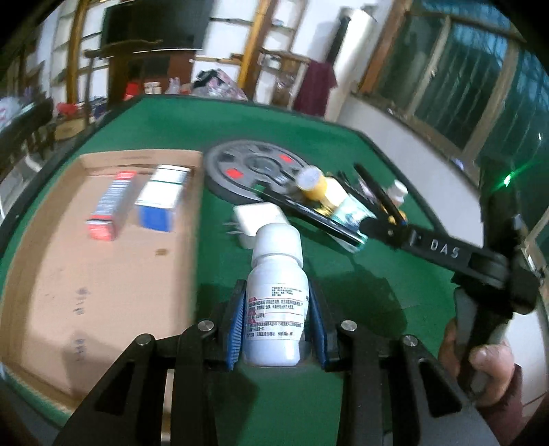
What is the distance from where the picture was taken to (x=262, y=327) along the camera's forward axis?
0.288ft

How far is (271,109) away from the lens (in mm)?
586

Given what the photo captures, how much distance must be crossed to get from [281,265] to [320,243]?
15.0cm

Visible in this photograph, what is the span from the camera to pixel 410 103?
3.566ft

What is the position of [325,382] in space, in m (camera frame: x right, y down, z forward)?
(0.042, 0.125, 0.142)

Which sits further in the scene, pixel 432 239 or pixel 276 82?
pixel 276 82

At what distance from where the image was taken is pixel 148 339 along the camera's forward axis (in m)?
0.07

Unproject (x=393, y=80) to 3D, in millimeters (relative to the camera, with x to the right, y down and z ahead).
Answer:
(992, -1288, 1212)

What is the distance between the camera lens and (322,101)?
1036 millimetres

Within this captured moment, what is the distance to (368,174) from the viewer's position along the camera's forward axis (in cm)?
32.6

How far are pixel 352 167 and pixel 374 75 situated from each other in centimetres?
169.1

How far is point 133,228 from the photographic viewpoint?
0.19 m

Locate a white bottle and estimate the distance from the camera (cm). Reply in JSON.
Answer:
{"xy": [276, 284], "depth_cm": 9.9}

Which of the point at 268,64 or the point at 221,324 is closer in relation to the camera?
the point at 221,324

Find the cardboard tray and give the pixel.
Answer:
[85, 292]

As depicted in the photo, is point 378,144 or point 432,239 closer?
point 432,239

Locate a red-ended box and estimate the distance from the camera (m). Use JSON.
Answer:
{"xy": [109, 205], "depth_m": 0.162}

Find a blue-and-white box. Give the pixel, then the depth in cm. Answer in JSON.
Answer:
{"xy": [161, 202], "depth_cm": 17.8}

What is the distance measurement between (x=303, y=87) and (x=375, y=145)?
2.257ft

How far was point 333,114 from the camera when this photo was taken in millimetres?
1629

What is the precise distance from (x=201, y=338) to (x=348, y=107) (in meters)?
2.12
